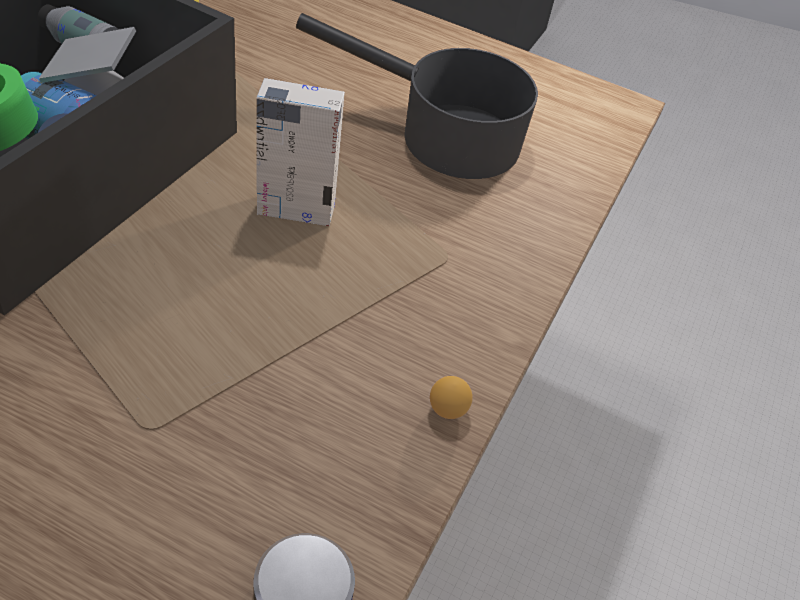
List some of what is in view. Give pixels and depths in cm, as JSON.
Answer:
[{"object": "pot", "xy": [456, 93], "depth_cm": 124.1}, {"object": "tile", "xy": [88, 55], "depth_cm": 100.9}]

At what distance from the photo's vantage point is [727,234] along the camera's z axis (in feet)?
7.77

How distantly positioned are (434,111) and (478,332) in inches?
12.03

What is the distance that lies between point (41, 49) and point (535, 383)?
1.23 meters

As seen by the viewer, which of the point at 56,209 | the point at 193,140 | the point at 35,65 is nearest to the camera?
the point at 56,209

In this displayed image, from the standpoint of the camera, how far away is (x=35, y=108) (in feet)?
3.16

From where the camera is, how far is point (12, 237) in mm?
860

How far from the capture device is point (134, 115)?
944mm

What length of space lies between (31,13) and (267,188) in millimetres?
420

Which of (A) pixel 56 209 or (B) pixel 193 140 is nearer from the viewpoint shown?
(A) pixel 56 209

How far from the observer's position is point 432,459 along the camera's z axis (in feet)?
2.79

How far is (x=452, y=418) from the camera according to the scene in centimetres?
87.0

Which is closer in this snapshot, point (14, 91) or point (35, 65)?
point (14, 91)

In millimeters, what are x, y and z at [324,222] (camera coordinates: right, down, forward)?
(-92, -95, 1048)

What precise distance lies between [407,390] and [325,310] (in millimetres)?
137

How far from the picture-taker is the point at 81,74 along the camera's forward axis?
0.98 metres

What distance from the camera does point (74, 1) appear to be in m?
1.13

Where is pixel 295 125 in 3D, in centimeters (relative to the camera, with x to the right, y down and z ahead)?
(-11.5, -19.3, 94.7)
